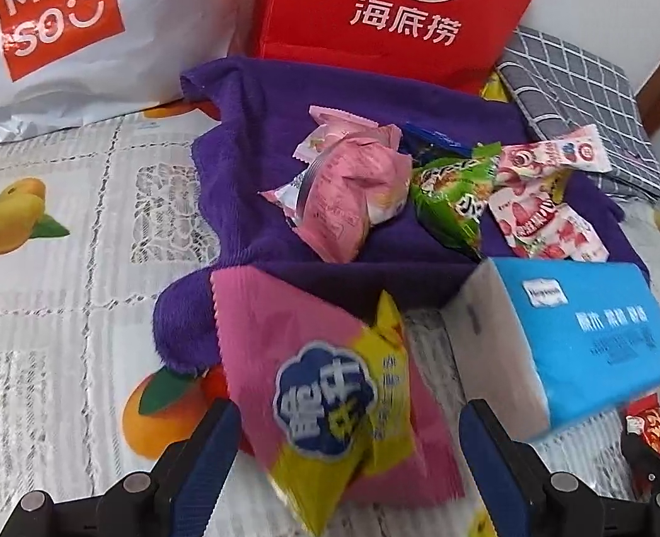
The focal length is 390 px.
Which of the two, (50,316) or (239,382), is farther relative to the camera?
(50,316)

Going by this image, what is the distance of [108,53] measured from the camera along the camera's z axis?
198mm

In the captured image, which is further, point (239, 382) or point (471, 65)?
point (471, 65)

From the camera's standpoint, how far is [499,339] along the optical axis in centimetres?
16.4

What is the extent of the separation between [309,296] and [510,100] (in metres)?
0.35

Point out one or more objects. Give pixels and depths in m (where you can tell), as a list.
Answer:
- purple towel [244,150]: 0.217 m
- strawberry-print packet [539,207]: 0.260 m
- white Miniso bag [54,5]
- blue tissue pack [577,340]: 0.153 m
- green packet [452,200]: 0.212 m
- grey checked cloth [584,118]

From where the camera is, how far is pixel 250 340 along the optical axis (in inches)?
5.03

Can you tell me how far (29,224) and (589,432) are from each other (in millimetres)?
374

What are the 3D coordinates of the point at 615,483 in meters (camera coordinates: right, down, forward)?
(0.187, 0.136, 0.173)

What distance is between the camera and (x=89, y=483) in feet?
0.40

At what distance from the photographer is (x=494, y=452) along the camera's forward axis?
0.249 feet

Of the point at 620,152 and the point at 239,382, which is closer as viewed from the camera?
the point at 239,382

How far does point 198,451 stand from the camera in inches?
3.16

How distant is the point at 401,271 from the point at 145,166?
0.18 meters

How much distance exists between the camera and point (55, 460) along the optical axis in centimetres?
12.2

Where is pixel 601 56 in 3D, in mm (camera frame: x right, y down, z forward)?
(420, -352, 435)

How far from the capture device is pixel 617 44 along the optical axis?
411mm

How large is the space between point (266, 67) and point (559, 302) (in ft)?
0.85
